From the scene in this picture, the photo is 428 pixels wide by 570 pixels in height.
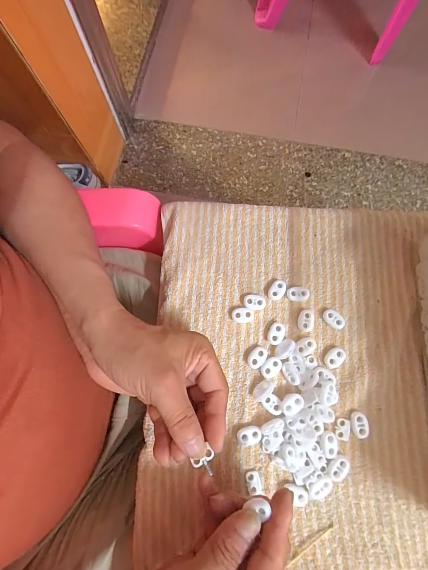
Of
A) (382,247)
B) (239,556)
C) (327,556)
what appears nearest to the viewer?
(239,556)

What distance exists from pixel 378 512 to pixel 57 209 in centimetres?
39.9

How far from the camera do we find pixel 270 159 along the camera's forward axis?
912 mm

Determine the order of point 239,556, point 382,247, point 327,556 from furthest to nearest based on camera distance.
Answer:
point 382,247 > point 327,556 > point 239,556

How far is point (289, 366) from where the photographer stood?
0.286 metres

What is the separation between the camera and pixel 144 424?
11.30 inches

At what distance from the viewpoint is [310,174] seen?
0.906m

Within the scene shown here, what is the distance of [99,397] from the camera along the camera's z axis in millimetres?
280

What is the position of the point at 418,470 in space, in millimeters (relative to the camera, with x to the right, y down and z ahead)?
(186, 168, 278)

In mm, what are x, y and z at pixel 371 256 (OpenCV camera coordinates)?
(169, -32, 319)

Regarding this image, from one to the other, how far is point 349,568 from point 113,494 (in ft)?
0.752

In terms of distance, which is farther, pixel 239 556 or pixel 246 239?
pixel 246 239

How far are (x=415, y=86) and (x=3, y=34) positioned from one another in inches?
58.83

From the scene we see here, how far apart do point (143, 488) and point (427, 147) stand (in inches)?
70.89

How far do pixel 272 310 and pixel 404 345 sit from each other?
0.133 m

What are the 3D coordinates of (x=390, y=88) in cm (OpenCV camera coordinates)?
(76.2, -85.3, 124.6)

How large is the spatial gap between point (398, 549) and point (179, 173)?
90.1 cm

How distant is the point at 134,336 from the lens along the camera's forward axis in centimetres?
22.5

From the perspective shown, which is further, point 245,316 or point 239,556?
point 245,316

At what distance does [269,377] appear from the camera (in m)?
0.288

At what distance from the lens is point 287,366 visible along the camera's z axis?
0.287 m

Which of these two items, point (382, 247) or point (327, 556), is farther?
point (382, 247)

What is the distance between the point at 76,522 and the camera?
0.301m
